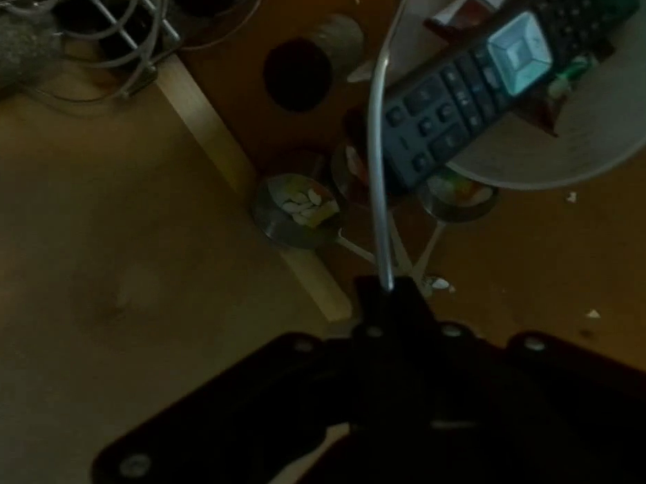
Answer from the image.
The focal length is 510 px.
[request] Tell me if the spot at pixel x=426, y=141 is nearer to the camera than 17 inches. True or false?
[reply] True
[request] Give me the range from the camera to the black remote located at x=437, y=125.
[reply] About 10.1 inches
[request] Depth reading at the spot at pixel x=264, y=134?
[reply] About 18.4 inches
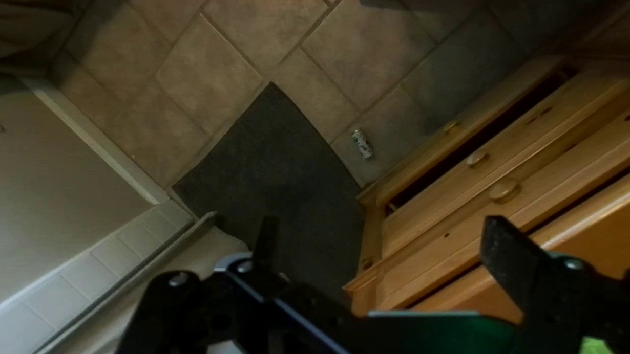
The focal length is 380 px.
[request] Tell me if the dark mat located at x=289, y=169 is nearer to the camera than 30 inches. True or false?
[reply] False
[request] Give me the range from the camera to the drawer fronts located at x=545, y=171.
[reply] About 22.6 inches
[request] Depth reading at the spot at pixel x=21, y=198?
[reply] About 43.8 inches
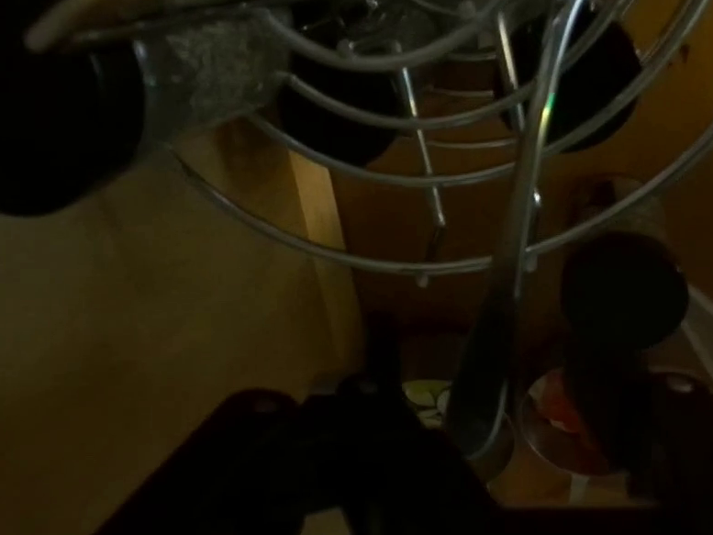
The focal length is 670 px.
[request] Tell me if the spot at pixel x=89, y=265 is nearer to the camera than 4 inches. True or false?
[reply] False
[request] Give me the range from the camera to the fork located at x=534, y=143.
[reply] About 6.1 inches
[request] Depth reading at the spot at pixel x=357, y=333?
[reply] About 14.8 inches
